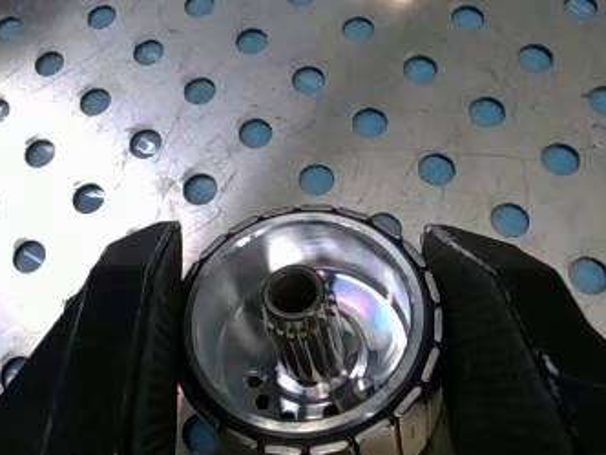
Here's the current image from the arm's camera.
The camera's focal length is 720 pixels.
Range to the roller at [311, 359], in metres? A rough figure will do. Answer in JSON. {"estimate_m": 0.09}
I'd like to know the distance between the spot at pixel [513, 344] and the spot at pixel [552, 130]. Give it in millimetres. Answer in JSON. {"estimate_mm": 68}
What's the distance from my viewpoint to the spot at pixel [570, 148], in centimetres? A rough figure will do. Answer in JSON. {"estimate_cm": 13}
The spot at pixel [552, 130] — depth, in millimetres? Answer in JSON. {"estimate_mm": 131}
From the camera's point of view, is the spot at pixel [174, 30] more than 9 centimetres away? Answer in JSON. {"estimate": true}
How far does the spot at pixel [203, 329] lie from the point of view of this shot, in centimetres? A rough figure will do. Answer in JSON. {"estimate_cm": 9}
